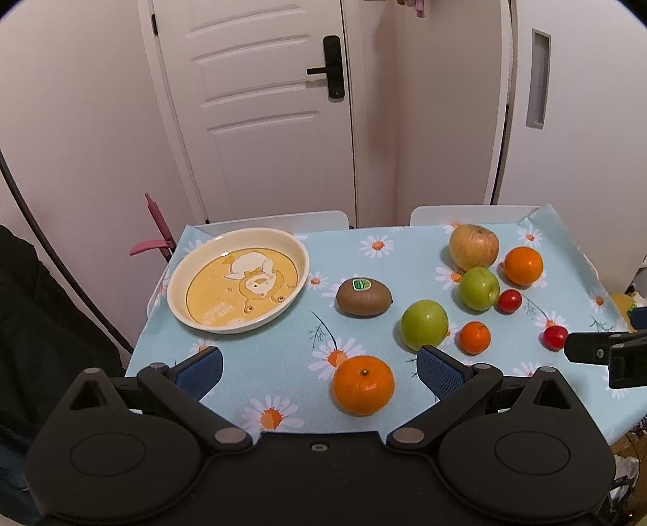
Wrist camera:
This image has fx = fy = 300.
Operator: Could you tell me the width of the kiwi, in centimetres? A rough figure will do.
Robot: 5 cm
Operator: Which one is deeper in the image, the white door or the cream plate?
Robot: The white door sits farther back.
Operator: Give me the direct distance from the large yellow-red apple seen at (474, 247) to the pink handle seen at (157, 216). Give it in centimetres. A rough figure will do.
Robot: Somewhere around 59 cm.
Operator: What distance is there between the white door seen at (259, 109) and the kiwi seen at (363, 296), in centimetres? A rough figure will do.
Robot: Just about 110 cm.
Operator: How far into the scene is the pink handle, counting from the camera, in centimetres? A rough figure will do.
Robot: 57 cm from the camera.
